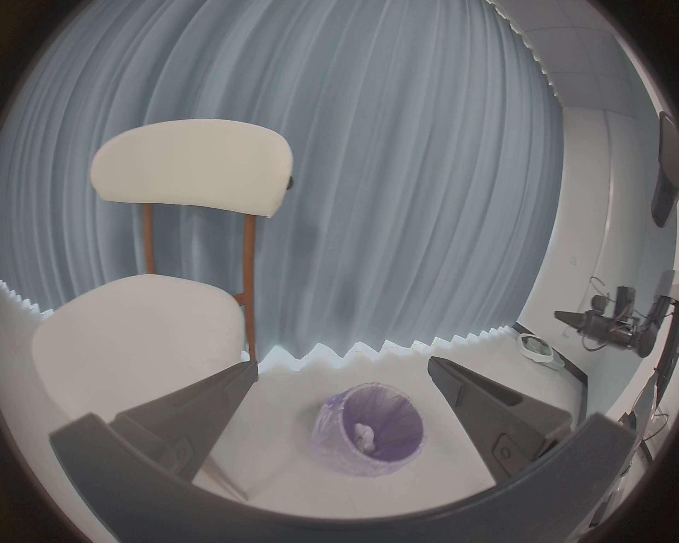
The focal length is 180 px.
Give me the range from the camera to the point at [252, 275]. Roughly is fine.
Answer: 438mm
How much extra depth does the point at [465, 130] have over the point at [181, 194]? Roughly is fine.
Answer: 278mm
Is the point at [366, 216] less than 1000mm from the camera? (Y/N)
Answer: Y
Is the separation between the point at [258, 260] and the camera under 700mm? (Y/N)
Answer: Y
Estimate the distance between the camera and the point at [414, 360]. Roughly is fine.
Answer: 903mm
